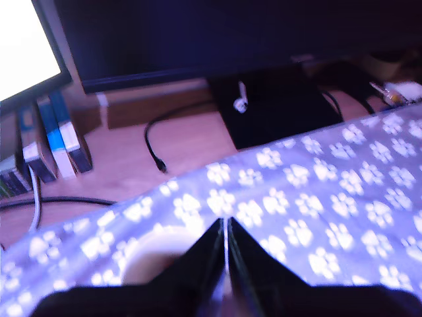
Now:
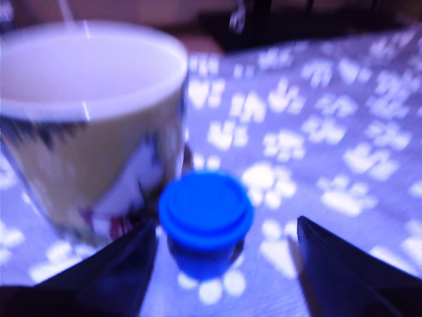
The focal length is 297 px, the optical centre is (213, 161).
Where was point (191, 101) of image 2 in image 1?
[212, 211]
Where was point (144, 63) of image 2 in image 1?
hidden
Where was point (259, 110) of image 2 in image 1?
[257, 214]
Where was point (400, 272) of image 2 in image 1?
on the gripper
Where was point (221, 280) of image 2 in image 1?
out of view
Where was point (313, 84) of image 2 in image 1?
[294, 186]
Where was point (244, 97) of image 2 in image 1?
[247, 204]
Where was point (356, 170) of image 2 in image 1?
[314, 273]
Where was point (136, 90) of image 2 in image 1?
hidden
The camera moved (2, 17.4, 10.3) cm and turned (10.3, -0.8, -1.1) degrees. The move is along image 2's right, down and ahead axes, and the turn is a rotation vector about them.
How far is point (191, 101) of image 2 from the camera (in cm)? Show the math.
Same point in image 1: (212, 211)
Lens distortion: small
Without the rotation = (212, 211) rotated by (-10.3, 0.8, 1.1) degrees = (215, 268)
Shift in y = 268 − 101 = 167 px
Pixels from centre = 268 − 161 = 107 px
Depth = (focal length × move down − pixels from centre × move ahead) ÷ shift = (297 × 17.4 − 107 × 10.3) ÷ 167 = (5167.8 − 1102.1) ÷ 167 = 4065.7 ÷ 167 = 24.3 cm
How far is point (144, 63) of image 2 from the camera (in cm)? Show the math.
Same point in image 1: hidden, so can't triangulate
Depth ≈ 15.0 cm
